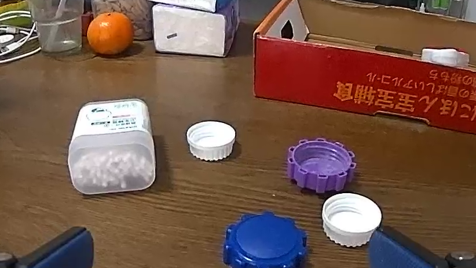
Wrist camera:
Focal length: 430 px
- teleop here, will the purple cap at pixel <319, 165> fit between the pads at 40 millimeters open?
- no
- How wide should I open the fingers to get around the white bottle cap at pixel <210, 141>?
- It's about 40 millimeters across.
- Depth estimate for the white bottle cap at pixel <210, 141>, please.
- The depth is 367 millimeters.
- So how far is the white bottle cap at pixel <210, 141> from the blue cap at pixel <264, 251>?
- Straight line: 135 millimeters.
